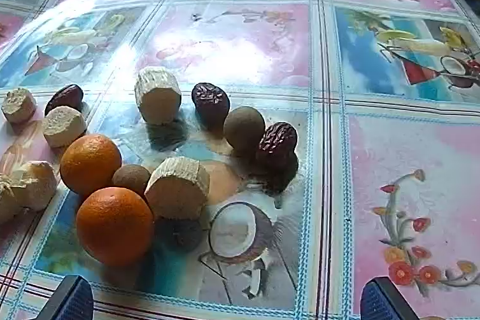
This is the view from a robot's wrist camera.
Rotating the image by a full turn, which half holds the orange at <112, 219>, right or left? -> Left.
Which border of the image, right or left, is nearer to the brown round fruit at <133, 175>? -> Left.
